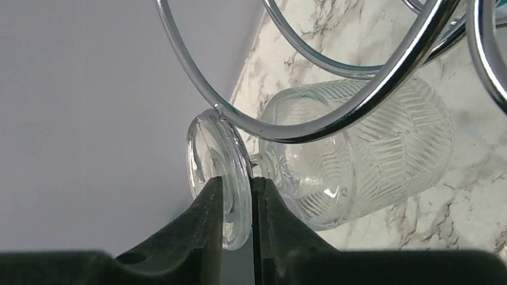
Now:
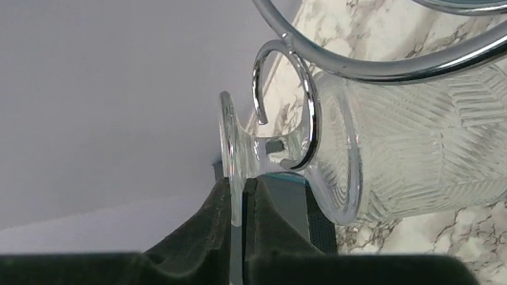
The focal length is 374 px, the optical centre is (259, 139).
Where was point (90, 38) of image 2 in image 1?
[37, 105]
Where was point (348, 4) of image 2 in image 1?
[285, 63]
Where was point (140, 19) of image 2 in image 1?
[88, 85]
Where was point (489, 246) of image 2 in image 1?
hidden
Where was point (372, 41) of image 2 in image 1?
hidden
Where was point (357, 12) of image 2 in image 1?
[294, 70]
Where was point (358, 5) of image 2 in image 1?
[294, 63]
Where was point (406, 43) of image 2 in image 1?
hidden
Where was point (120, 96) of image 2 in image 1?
[69, 161]
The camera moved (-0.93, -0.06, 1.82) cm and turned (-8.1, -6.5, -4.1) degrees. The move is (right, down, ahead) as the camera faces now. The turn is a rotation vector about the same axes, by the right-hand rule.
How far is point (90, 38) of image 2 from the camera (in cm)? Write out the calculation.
Same point in image 1: (37, 105)
Lens distortion: small
Without the rotation = (37, 105) rotated by (8.1, 6.5, 4.1) degrees = (91, 40)
Disparity in y = 40 − 38 = 2 px, too small to triangulate
Depth ≈ 50.6 cm
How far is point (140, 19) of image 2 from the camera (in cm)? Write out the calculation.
Same point in image 1: (88, 85)
Lens distortion: small
Without the rotation = (88, 85) rotated by (8.1, 6.5, 4.1) degrees = (138, 23)
Disparity in y = 23 − 19 = 4 px, too small to triangulate
Depth ≈ 50.7 cm
